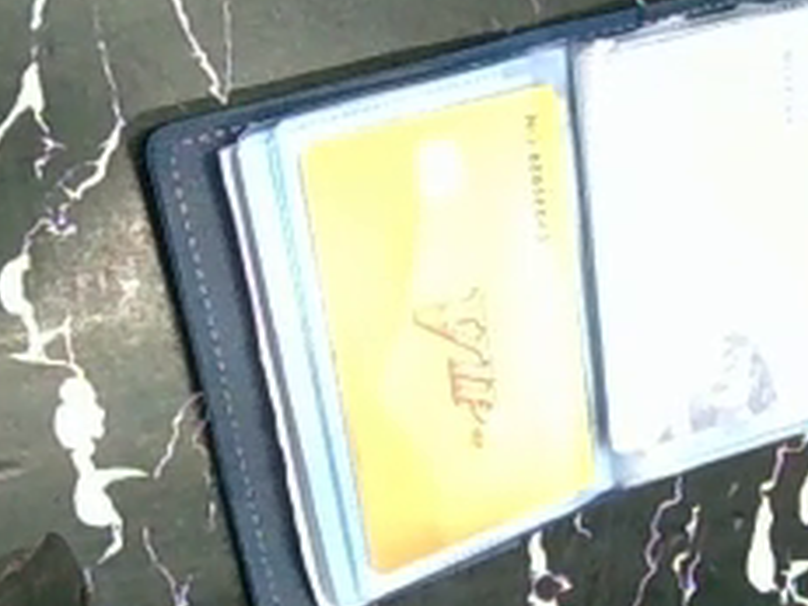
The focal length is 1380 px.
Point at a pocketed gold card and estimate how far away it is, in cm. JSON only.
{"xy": [442, 215], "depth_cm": 25.3}
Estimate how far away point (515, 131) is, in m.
0.256
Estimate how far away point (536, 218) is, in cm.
26.4
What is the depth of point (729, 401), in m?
0.301
